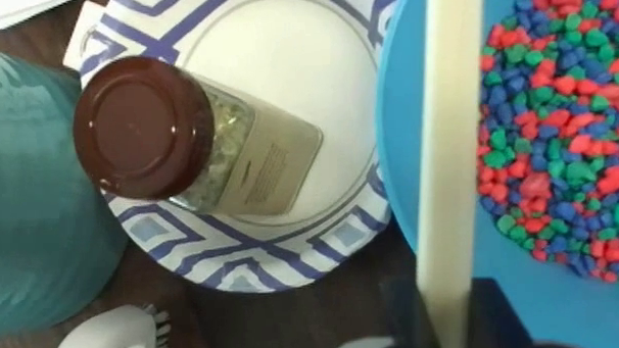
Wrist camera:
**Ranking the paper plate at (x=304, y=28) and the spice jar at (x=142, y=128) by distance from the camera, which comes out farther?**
The paper plate

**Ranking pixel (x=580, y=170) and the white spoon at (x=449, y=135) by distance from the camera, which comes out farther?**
Pixel (x=580, y=170)

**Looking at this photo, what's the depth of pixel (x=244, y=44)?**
33.9 cm

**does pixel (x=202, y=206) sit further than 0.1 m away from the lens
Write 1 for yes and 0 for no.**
1

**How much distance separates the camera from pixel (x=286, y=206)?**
31.9 cm

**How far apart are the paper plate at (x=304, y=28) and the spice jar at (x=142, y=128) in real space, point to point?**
12.0 cm

